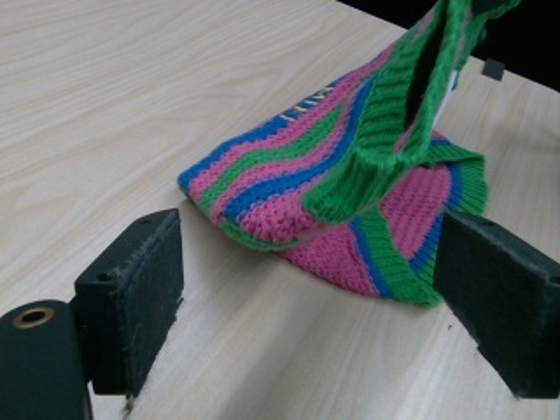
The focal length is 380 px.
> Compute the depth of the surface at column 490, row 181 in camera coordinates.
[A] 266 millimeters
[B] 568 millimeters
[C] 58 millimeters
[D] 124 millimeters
[A]
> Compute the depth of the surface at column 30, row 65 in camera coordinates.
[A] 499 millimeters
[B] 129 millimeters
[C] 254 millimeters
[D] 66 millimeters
[C]
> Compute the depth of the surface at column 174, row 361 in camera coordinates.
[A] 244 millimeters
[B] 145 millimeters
[B]
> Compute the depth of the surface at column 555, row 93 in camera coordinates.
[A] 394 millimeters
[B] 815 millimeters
[A]
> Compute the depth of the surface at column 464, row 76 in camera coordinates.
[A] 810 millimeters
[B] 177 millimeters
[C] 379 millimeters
[C]
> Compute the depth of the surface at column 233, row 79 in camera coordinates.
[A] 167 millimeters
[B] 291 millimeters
[B]
